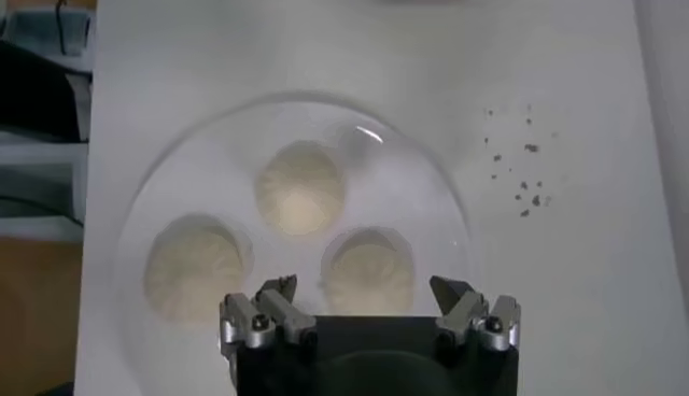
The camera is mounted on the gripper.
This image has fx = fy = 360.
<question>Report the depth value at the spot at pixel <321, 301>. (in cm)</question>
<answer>33 centimeters</answer>
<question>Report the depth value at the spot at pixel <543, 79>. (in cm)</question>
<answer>39 centimeters</answer>
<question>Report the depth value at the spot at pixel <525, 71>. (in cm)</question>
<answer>39 centimeters</answer>
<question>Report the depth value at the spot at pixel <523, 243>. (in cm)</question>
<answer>36 centimeters</answer>
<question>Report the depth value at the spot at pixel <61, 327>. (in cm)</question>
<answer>104 centimeters</answer>
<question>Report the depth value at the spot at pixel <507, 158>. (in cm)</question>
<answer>37 centimeters</answer>
